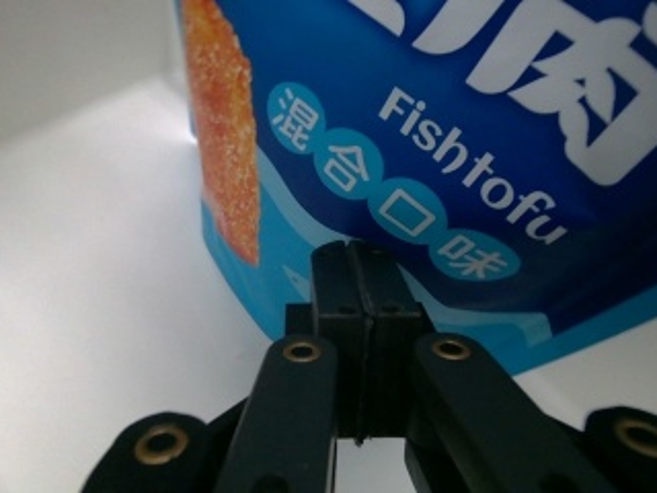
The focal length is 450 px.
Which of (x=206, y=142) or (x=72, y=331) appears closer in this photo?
(x=206, y=142)

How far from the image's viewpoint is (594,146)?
0.216ft

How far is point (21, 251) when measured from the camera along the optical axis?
172mm

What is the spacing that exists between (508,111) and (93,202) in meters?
0.176

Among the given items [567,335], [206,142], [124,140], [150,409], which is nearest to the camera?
[567,335]

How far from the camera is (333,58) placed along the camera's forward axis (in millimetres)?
83

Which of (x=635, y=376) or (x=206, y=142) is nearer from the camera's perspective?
(x=206, y=142)

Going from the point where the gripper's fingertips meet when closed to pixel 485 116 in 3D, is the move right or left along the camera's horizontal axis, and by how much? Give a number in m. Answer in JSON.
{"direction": "right", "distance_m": 0.021}

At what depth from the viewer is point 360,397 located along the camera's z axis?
0.267 ft

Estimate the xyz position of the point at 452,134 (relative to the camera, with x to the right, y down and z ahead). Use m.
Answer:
(0.021, -0.019, 0.077)

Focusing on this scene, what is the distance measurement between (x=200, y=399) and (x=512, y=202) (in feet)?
0.432

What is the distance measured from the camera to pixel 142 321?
170 mm

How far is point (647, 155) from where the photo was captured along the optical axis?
62 millimetres

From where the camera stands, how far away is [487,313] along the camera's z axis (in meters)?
0.097

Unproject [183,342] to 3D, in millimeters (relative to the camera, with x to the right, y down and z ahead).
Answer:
(-56, 37, 170)

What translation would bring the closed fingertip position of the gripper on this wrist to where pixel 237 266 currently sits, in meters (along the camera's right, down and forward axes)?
(-0.037, -0.002, 0.046)

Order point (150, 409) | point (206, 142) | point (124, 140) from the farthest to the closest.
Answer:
point (124, 140) > point (150, 409) > point (206, 142)

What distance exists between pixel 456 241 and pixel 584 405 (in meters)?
0.154

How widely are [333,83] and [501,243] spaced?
0.143 ft

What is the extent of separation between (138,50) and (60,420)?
166 millimetres

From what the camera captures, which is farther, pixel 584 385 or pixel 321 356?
pixel 584 385

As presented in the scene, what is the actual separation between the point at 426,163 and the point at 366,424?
50 millimetres

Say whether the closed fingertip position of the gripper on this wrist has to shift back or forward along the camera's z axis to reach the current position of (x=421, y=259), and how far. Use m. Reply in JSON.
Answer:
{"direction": "back", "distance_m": 0.030}

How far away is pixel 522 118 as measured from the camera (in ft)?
0.229

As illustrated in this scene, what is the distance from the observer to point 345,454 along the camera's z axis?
0.540 ft

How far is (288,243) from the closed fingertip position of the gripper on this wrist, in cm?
1.7

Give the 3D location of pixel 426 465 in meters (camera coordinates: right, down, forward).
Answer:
(0.016, 0.035, 0.072)
